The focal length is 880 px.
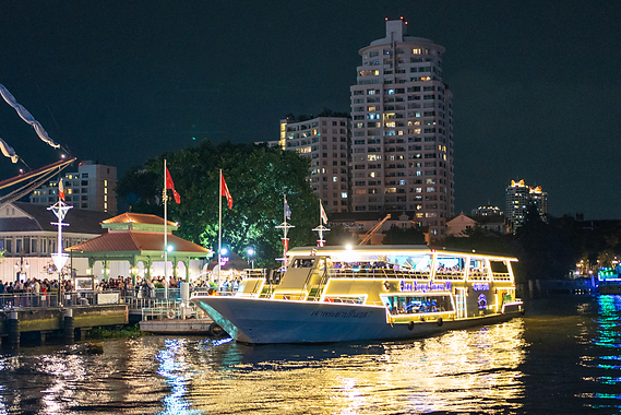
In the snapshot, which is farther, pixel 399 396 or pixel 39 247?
pixel 39 247

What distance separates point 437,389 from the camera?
2791 cm

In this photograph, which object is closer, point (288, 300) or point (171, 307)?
point (288, 300)

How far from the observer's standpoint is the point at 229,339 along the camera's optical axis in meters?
46.2

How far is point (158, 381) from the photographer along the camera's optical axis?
95.6 feet

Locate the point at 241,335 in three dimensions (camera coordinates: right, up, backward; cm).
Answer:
(-329, -613, -4177)

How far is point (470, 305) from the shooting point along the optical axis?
5770 centimetres

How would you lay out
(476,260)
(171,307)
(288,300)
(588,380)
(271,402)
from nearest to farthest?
(271,402)
(588,380)
(288,300)
(171,307)
(476,260)

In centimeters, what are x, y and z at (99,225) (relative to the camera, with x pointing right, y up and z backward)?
(-1796, -155, -7398)

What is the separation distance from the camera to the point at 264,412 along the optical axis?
23295 mm

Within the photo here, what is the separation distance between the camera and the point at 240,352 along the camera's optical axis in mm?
39087

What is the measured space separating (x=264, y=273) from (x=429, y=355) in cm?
1264

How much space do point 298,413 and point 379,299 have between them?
23300 millimetres

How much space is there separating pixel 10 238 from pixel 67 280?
1070 centimetres

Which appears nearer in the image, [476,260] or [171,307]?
[171,307]

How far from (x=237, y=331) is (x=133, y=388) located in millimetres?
14172

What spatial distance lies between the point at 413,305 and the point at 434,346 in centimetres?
585

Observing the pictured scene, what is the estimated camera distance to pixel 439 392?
89.4 ft

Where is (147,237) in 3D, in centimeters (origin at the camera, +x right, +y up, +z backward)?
(-1129, -209, -6035)

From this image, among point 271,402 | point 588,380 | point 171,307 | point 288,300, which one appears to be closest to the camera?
point 271,402

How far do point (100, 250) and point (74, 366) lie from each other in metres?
25.1

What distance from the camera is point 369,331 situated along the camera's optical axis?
148ft

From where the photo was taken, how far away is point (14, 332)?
41.1 metres
